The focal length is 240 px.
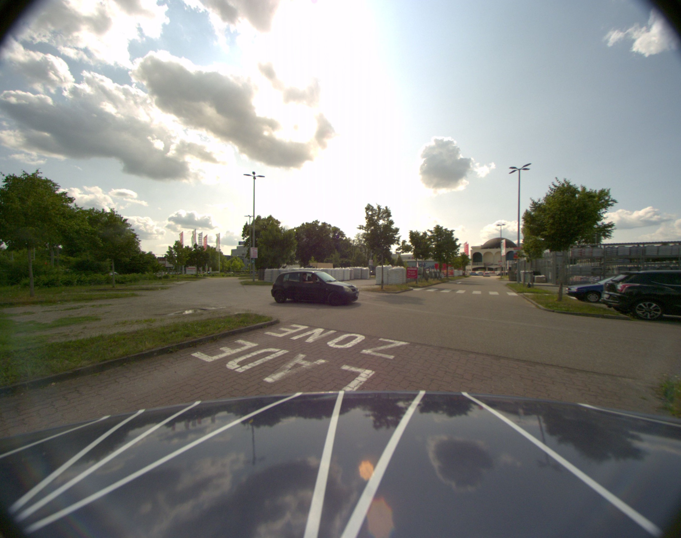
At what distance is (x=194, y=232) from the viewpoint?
196 ft

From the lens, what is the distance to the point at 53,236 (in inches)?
441

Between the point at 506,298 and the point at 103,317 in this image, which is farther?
the point at 506,298

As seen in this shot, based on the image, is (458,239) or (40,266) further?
(458,239)

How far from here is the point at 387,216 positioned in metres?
14.6

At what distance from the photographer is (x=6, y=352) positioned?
14.3ft

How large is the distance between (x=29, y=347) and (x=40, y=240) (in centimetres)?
1063

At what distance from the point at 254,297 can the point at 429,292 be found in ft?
38.6

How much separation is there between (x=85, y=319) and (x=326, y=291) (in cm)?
771

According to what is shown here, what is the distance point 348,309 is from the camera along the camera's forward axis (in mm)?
9317

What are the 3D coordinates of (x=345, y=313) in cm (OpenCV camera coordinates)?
(15, 150, 864)

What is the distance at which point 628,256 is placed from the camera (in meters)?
25.4

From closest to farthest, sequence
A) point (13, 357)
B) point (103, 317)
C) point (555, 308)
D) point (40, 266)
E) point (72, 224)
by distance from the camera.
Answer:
point (13, 357), point (103, 317), point (555, 308), point (72, 224), point (40, 266)

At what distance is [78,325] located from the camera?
21.0 ft

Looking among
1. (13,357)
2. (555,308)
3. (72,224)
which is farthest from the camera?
(72,224)

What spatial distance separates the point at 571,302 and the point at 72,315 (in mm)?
20442

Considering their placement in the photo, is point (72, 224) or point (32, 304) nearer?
point (32, 304)

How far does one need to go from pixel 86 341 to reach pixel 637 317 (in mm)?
15007

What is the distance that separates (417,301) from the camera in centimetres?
1192

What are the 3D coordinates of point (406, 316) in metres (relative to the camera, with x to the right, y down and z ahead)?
(2.20, 1.54, 8.19)

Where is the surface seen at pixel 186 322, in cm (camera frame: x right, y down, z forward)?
(-461, 150, 708)

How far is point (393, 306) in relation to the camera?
1031 cm

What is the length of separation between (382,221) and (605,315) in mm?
10393
